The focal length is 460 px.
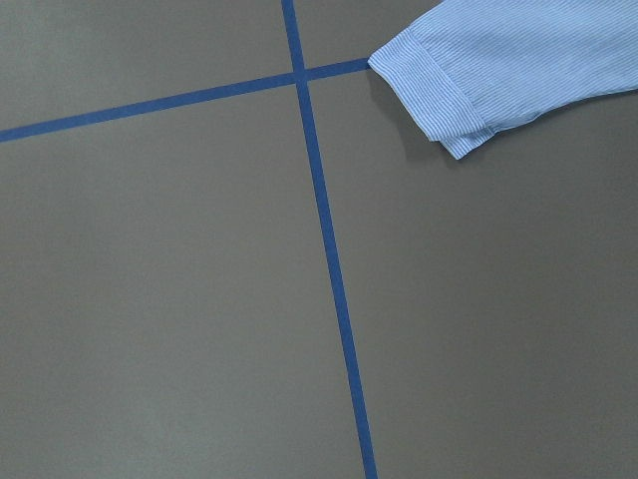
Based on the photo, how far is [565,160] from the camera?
38.1 centimetres

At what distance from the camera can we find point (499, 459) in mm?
385

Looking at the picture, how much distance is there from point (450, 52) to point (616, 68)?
0.137 metres

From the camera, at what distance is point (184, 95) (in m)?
0.396

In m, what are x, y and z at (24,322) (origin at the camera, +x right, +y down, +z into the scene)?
(-0.258, 0.070, 0.404)

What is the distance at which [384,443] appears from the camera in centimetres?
39.0

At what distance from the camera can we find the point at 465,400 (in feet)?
1.268

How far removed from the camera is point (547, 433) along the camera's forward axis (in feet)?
1.257

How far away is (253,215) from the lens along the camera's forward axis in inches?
15.51

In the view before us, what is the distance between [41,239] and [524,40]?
1.447 feet

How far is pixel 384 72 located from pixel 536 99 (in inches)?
4.91

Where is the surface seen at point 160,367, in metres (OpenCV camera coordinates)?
(-0.136, 0.108, 0.399)

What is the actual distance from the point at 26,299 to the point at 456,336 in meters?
0.371

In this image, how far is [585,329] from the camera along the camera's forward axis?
0.381 m

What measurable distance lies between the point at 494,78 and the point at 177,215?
0.941 feet

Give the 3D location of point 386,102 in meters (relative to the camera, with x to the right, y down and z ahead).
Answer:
(0.056, -0.117, 0.388)

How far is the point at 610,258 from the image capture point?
1.246ft

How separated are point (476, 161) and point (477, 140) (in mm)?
18
